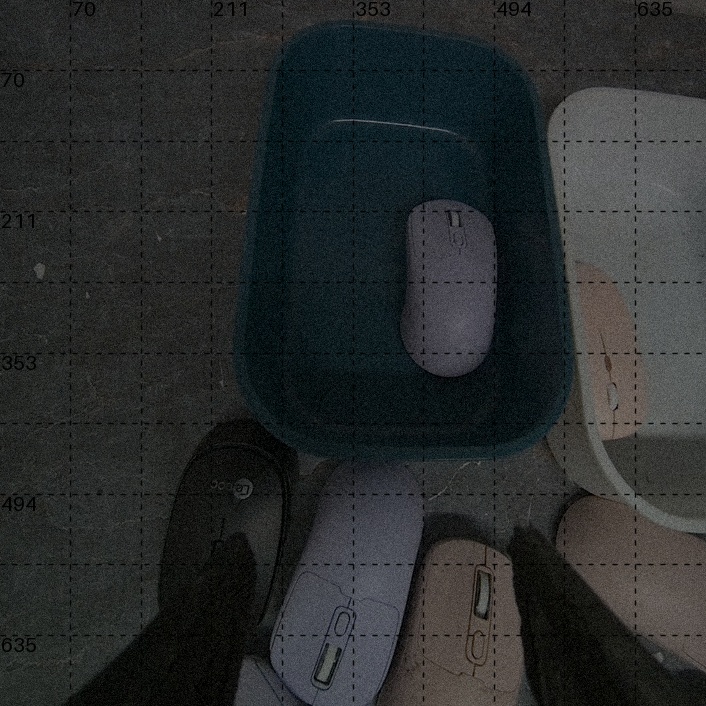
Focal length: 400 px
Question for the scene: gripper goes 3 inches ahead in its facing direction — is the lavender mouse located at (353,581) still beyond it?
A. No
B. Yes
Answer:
A
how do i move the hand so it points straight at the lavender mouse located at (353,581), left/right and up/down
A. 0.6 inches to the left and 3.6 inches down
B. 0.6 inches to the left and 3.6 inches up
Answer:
A
